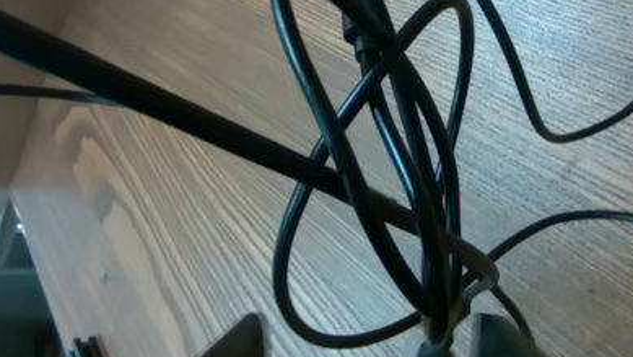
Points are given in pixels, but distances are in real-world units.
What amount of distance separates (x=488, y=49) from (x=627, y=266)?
0.119 meters

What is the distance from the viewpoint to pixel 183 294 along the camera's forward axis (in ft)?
1.433

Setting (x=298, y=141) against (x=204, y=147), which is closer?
(x=298, y=141)

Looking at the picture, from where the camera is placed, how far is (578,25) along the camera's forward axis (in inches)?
8.58

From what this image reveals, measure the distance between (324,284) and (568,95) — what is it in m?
0.176

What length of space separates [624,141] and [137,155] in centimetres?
44.6

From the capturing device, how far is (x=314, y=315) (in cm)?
32.2

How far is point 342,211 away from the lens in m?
0.315

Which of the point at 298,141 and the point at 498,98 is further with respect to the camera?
the point at 298,141

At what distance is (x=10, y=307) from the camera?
8.496 ft

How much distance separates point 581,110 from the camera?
214 mm

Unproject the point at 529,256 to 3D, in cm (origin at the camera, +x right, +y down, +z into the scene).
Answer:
(9.4, 3.4, 22.5)

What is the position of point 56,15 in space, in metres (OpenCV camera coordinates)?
(-0.356, -0.226, 0.758)

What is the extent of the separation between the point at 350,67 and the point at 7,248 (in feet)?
8.040

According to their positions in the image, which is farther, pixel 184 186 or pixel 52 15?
pixel 52 15

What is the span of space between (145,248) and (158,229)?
2.7 centimetres

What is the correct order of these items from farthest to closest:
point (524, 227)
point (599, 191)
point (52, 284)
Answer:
point (52, 284)
point (524, 227)
point (599, 191)

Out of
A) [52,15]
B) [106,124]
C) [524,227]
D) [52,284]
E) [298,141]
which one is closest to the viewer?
[524,227]

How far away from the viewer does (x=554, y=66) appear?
0.225 metres

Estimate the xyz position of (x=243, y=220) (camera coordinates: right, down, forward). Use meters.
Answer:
(-0.051, 0.030, 0.388)

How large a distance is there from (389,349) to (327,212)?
88 mm

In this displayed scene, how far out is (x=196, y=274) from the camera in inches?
16.77

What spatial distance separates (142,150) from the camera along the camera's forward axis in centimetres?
52.6
